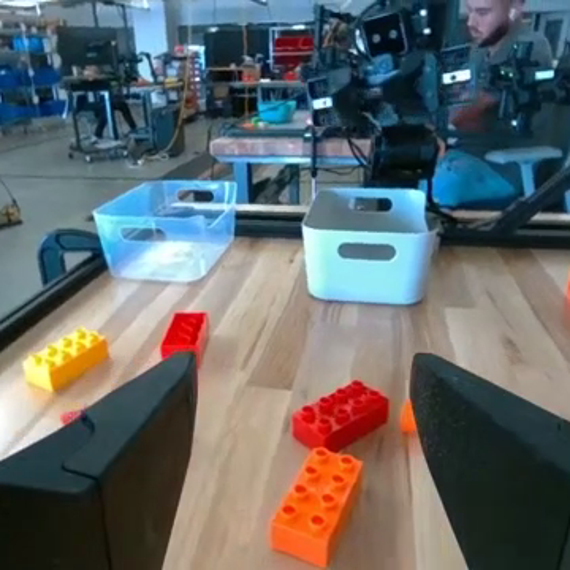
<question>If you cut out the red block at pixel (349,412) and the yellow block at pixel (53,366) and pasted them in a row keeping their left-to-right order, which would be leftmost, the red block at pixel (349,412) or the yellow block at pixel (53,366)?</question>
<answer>the yellow block</answer>
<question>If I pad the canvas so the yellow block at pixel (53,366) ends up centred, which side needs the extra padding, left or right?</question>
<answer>left</answer>
